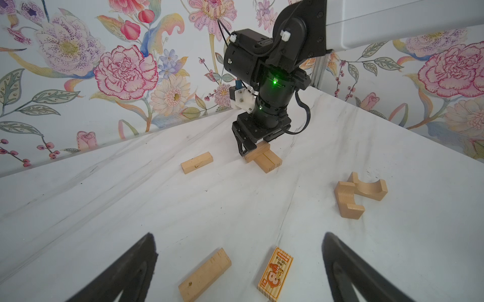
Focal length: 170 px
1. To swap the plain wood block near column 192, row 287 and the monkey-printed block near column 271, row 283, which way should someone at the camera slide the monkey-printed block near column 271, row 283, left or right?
left
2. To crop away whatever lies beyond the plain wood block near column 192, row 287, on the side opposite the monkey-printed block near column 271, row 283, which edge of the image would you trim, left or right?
left
